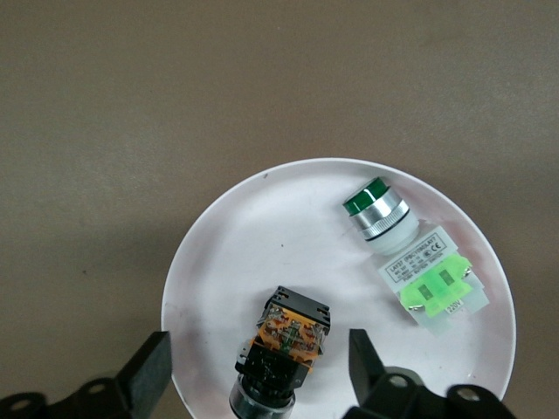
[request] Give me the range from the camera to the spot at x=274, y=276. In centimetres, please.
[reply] Around 19.6 cm.
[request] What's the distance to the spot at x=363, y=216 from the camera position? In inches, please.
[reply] It's roughly 6.5 in from the lens.
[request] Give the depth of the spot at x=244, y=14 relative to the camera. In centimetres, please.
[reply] It's 18.7 cm away.
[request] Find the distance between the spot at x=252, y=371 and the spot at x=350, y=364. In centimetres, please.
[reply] Somewhere around 5.5 cm.
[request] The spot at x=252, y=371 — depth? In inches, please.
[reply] About 6.8 in from the camera.
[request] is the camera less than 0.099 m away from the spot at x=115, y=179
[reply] nope
